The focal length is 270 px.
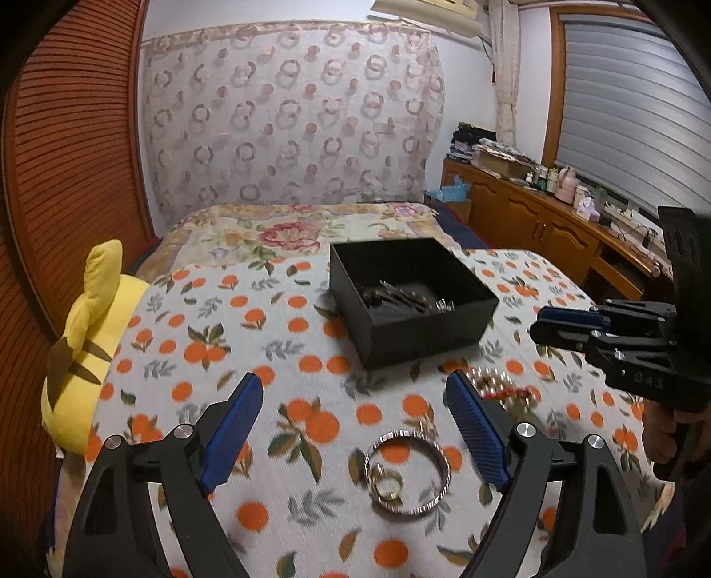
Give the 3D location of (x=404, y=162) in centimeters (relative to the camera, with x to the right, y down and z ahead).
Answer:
(40.2, -114.0, 198.7)

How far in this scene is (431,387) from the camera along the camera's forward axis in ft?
0.717

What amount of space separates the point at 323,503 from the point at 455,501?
88 millimetres

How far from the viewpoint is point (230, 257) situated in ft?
2.997

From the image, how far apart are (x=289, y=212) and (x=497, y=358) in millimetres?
1264

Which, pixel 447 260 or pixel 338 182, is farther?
pixel 338 182

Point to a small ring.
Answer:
(387, 483)

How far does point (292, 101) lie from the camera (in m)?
1.533

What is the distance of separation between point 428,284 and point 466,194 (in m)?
1.879

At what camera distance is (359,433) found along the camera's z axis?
0.596 ft

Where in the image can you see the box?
(413, 307)

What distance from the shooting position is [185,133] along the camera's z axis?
1420 millimetres

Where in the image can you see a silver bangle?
(407, 471)

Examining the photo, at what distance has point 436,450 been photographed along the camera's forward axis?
0.546 feet

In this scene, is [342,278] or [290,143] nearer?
[342,278]

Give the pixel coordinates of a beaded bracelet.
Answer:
(498, 387)

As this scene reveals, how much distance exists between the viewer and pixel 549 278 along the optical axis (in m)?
0.391

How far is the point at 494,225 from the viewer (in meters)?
1.662

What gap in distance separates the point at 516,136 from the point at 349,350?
236.1 centimetres

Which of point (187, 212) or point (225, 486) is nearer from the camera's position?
point (225, 486)

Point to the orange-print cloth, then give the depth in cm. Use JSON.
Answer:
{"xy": [267, 338], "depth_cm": 24.8}

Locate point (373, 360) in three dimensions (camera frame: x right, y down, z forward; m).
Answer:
(0.015, 0.047, 0.218)
